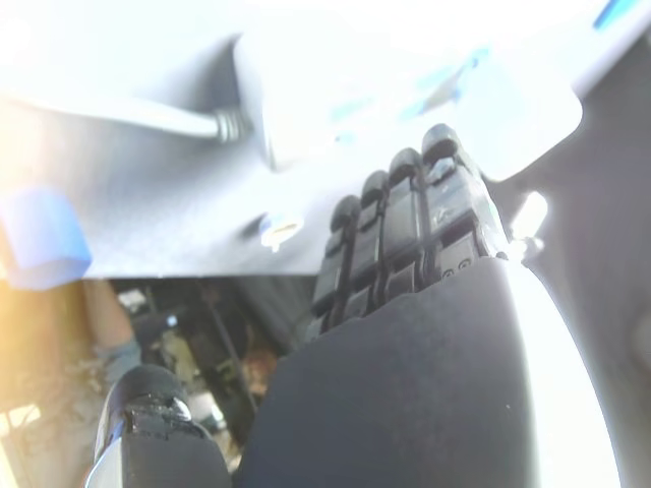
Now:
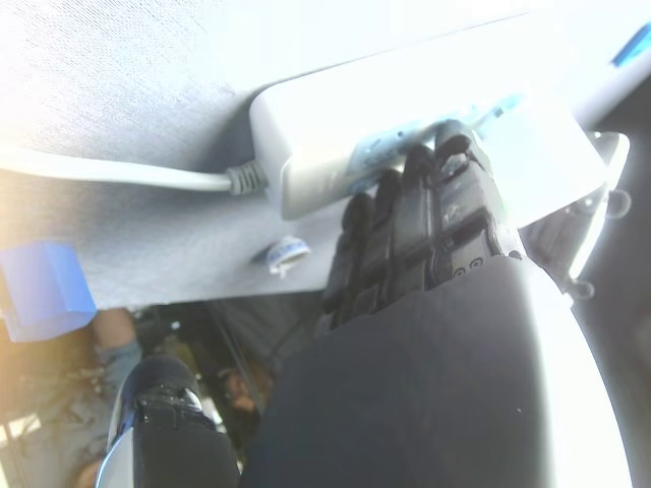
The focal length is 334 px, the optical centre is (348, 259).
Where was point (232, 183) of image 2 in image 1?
[219, 126]
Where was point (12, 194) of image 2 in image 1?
[9, 133]
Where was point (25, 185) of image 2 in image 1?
[21, 123]
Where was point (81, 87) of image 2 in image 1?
[74, 16]
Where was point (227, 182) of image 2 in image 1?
[214, 125]
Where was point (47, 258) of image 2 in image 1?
[44, 205]
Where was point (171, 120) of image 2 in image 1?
[159, 58]
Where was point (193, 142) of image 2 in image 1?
[181, 85]
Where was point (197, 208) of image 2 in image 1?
[188, 165]
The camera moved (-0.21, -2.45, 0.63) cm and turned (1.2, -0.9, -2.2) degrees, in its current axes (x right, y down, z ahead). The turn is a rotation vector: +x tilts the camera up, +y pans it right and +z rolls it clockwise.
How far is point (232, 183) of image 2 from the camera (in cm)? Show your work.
Same point in image 1: (219, 126)
Lens distortion: small
With the camera's turn undone = (219, 126) rotated by (-1.2, 0.9, 2.2) degrees = (231, 130)
Shift in y = 130 − 183 = -53 px
Pixels from centre = 130 − 259 = -129 px
Depth = (focal length × move down − pixels from centre × move ahead) / shift = (334 × (-2.45) − (-129) × 0.63) / (-53) = (-818.3 − (-81.27)) / (-53) = -737.03 / (-53) = 13.9 cm
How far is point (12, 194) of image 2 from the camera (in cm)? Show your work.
Same point in image 1: (9, 133)
Lens distortion: too large to triangulate
Depth ≈ 11.0 cm
